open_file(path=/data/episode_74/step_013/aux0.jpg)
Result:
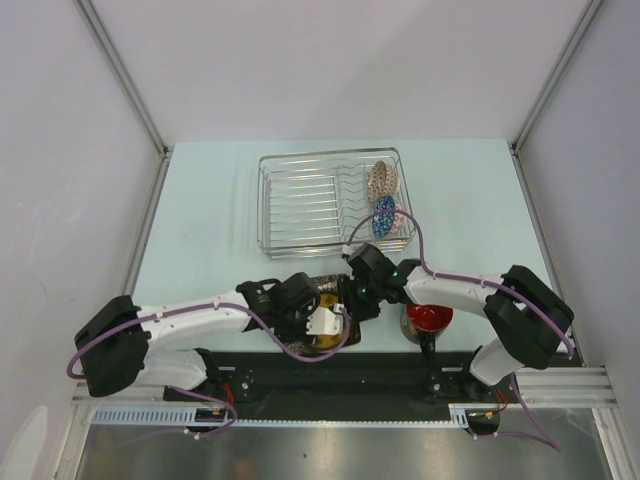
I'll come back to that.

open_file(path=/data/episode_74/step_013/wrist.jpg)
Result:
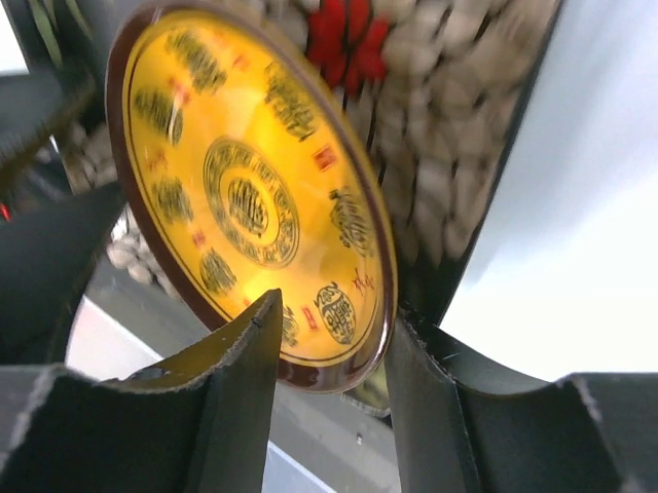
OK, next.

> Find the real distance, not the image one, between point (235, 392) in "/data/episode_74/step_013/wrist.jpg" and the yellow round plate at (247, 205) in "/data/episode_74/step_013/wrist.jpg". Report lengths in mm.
82 mm
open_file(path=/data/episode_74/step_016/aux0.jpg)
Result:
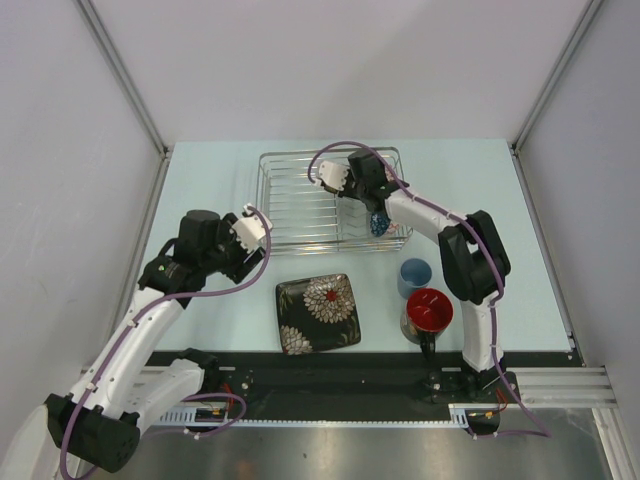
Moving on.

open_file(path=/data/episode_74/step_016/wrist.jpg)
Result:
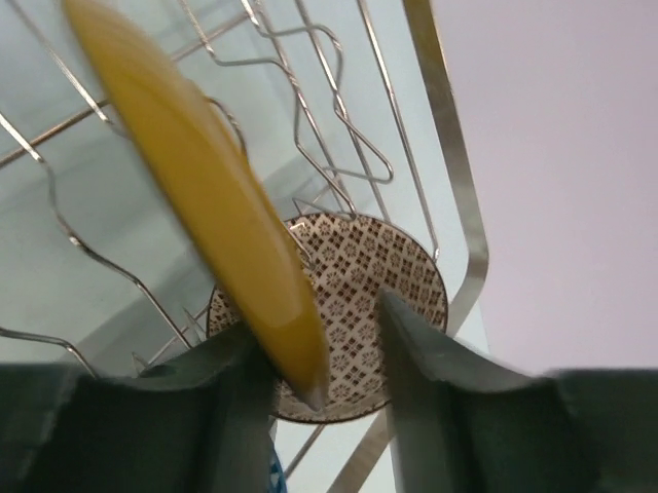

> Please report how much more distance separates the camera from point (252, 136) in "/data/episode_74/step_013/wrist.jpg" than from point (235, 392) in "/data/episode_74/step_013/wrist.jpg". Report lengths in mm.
49 mm
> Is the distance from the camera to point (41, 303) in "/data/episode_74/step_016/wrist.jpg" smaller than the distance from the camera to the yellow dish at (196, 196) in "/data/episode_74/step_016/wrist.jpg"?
nope
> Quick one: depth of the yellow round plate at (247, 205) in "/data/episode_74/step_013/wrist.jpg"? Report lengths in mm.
147 mm
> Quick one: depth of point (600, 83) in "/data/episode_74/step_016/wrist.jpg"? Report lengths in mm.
268 mm
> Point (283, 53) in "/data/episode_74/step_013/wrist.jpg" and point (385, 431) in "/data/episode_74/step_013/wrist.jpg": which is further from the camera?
point (385, 431) in "/data/episode_74/step_013/wrist.jpg"
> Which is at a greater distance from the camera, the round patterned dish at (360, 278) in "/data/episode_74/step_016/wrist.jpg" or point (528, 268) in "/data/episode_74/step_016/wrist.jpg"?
point (528, 268) in "/data/episode_74/step_016/wrist.jpg"
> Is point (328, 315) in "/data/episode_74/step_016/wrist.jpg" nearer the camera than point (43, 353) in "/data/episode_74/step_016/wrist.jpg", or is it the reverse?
point (43, 353) in "/data/episode_74/step_016/wrist.jpg"
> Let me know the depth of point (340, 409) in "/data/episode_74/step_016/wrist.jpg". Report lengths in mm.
187 mm
